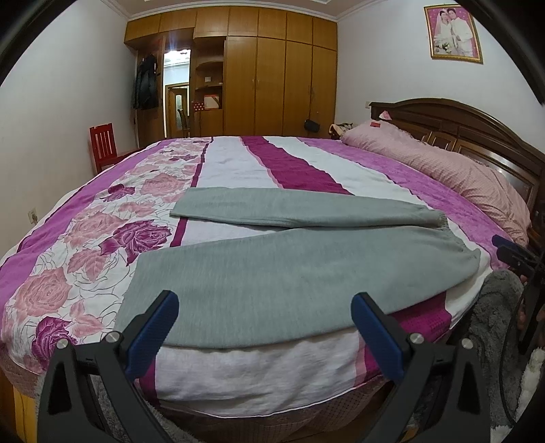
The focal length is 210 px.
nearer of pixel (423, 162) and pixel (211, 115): Pixel (423, 162).
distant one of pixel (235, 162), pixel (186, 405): Pixel (235, 162).
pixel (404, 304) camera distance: 200 mm.
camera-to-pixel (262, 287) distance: 224 mm.
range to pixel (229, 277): 233 mm.
